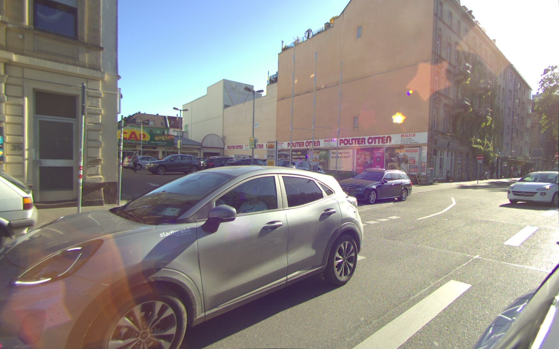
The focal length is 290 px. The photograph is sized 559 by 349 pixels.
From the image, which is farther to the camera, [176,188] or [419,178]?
[419,178]

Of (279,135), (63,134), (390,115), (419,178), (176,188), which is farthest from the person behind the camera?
(279,135)

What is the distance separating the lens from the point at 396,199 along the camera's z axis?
1424cm

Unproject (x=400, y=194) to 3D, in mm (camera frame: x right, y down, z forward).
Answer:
(6143, 1109, 14256)

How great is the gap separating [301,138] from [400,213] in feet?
106

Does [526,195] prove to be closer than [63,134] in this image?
No

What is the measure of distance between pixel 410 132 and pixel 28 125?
93.0 feet

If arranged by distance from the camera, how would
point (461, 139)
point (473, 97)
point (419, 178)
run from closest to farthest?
1. point (419, 178)
2. point (461, 139)
3. point (473, 97)

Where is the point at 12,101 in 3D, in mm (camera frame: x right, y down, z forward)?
(-7151, -1832, 7867)

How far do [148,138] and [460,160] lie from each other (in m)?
46.8

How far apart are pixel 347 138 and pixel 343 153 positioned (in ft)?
6.09

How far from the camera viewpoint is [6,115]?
25.2 feet

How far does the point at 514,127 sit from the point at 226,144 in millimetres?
52649

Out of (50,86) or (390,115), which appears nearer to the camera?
(50,86)

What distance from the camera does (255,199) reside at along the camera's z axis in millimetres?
3595

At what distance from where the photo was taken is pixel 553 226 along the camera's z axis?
7.62 metres

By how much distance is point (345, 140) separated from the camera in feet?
114

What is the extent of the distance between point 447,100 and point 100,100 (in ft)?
98.8

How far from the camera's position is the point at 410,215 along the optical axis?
9498 mm

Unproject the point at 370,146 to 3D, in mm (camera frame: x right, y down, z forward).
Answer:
(10417, -2664, 31843)

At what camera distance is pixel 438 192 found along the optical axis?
17681 millimetres

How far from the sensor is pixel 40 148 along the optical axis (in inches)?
332

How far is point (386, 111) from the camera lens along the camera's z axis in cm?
3066
